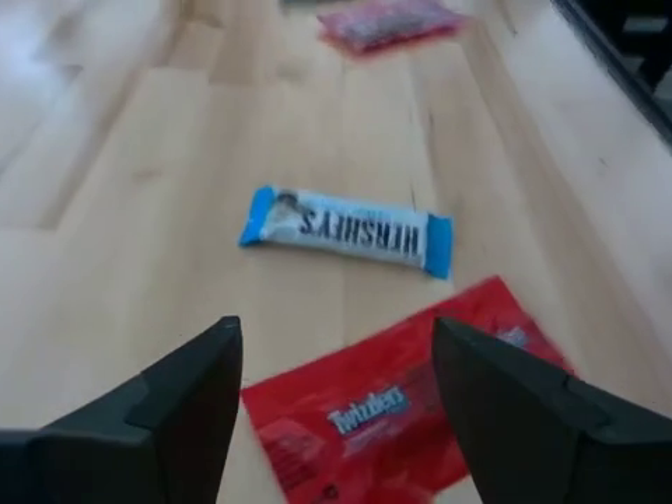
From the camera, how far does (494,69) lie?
0.326 meters

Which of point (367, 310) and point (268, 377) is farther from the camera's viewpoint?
point (367, 310)

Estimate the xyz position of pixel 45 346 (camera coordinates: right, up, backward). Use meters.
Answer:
(-0.108, -0.035, -0.159)

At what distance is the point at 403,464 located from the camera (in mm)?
140

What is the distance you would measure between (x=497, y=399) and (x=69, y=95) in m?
0.298

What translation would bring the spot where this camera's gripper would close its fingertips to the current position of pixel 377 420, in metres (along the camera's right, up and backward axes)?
(0.012, -0.033, -0.035)

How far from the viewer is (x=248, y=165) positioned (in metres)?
0.236

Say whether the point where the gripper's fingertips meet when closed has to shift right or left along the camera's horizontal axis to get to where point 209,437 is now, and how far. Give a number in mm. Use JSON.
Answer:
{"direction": "left", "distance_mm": 23}

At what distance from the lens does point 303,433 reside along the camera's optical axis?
141 mm

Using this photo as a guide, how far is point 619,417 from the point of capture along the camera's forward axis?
6.4 centimetres

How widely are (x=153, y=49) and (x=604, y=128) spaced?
30.1 cm

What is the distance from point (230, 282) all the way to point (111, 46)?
23.7 cm

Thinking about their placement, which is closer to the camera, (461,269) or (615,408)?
(615,408)

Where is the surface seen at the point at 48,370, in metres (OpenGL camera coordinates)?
(-0.103, -0.042, -0.153)

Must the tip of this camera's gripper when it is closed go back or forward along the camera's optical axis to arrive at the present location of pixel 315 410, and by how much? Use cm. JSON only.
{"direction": "forward", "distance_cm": 3.5}

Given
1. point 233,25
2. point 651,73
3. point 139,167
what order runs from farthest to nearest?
point 651,73, point 233,25, point 139,167

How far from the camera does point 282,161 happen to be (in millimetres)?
240

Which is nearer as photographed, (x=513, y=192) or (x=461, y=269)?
(x=461, y=269)

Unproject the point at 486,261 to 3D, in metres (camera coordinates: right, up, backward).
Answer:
(0.065, -0.004, -0.204)

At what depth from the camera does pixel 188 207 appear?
0.212 meters

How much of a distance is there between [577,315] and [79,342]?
19.4cm

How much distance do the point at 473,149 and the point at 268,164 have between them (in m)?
0.115

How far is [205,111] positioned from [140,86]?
0.176 ft

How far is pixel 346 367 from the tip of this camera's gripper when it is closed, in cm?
4.9

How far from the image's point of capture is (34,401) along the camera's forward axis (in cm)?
14.5

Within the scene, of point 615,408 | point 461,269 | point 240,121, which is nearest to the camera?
point 615,408

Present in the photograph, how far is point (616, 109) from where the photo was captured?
29.9 cm
